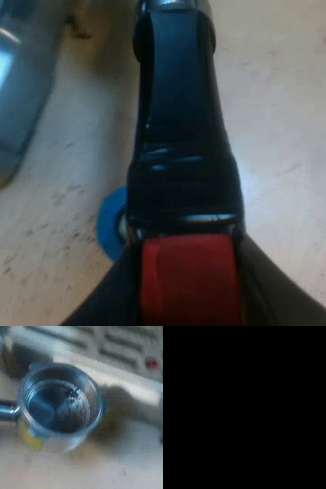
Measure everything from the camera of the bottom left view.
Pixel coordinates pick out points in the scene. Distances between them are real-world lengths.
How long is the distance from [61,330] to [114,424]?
0.104 metres

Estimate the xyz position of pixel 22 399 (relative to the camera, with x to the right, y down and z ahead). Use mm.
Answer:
(-42, -5, 296)

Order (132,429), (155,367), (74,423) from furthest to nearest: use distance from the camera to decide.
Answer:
(132,429) → (155,367) → (74,423)

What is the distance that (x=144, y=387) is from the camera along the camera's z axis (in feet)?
1.179

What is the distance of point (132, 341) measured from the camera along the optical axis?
377 millimetres

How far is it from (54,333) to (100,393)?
0.109 meters

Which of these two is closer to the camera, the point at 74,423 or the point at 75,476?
the point at 74,423

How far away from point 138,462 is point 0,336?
179mm

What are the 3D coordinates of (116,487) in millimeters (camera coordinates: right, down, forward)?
(33, 75, 388)

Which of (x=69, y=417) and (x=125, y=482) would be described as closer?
(x=69, y=417)

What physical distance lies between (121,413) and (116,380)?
5.6cm

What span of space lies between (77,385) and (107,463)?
0.111m

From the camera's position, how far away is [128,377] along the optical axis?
365 millimetres

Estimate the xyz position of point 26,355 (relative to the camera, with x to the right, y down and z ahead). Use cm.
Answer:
(-5.2, -4.9, 40.2)

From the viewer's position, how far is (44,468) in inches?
16.04

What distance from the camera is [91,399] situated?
313 mm

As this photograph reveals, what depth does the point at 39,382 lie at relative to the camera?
0.312 metres

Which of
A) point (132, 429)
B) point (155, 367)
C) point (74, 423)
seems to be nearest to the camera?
point (74, 423)

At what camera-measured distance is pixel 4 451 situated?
0.421 m

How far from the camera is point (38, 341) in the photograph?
0.395 meters

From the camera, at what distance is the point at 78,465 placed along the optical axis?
1.320 ft

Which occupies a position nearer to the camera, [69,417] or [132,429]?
[69,417]

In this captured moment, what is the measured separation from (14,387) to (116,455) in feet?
0.440
